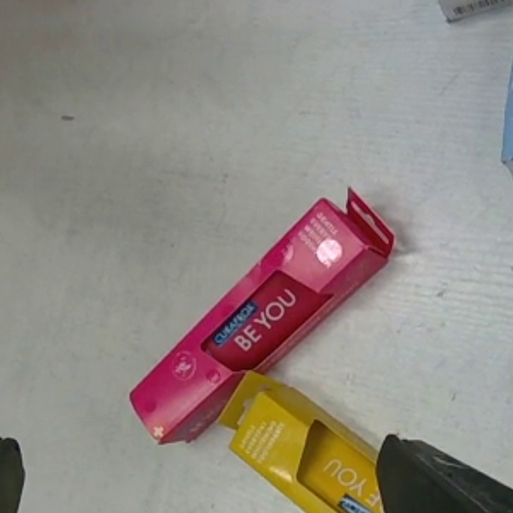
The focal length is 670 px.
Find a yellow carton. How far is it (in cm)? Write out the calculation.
Position in the image: (290, 440)
Edges: (303, 508), (360, 440)
Apparent span = √((360 - 303)² + (508 - 440)²) = 89 px
Actual span ≈ 4.5 cm
Distance = focal length × actual span / apparent span = 670 × 4.5 / 89 = 33.9 cm
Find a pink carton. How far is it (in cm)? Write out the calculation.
Position in the image: (331, 253)
Edges: (150, 433), (372, 212)
Apparent span = √((372 - 150)² + (433 - 212)²) = 313 px
Actual span ≈ 17.0 cm
Distance = focal length × actual span / apparent span = 670 × 17.0 / 313 = 36.4 cm
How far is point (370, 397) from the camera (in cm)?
35.4
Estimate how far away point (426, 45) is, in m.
0.347
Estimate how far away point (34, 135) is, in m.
0.500
